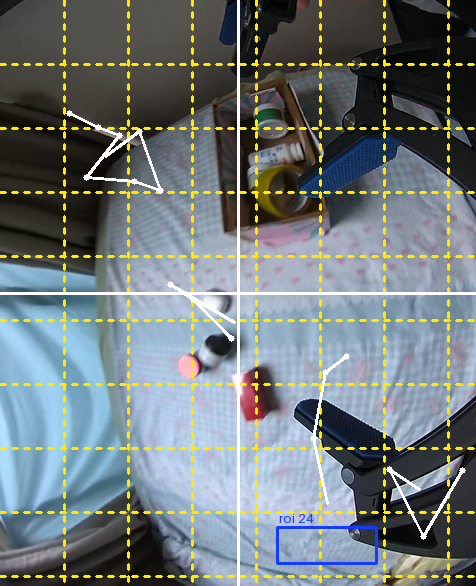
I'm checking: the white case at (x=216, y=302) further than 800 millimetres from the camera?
No.

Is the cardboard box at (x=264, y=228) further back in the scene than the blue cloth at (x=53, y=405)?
No.

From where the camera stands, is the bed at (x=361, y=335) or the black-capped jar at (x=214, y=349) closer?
bed

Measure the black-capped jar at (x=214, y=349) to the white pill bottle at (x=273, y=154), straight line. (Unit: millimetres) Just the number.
398

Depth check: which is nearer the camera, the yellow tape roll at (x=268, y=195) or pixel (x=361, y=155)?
pixel (x=361, y=155)

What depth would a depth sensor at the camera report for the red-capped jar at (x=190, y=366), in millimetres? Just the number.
499

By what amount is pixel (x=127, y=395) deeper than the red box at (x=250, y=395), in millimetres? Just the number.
207

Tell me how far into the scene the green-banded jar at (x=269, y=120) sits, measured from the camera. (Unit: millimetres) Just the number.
378

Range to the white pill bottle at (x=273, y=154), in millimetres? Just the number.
399

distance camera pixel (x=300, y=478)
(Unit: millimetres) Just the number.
406

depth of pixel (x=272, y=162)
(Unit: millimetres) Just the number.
402

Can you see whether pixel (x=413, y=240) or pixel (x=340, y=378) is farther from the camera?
pixel (x=340, y=378)

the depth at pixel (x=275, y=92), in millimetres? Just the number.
364

